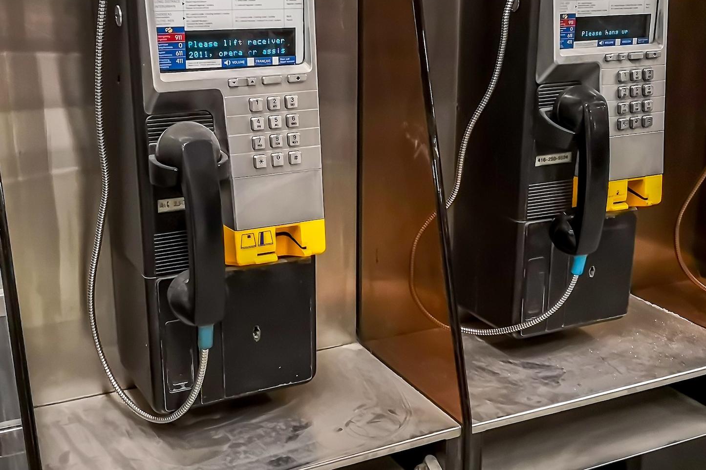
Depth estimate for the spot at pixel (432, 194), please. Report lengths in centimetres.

163.1

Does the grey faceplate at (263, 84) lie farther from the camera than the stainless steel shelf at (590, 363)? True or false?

False.

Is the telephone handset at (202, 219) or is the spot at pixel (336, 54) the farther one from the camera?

spot at pixel (336, 54)

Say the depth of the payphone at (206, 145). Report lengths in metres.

1.460

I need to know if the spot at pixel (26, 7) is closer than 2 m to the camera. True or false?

True.

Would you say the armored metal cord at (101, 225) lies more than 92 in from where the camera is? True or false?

False.

